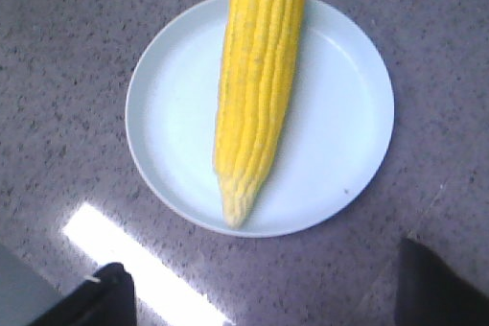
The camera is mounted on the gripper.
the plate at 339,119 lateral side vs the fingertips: Right
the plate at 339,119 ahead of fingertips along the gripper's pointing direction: 229 mm
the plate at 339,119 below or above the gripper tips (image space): Above
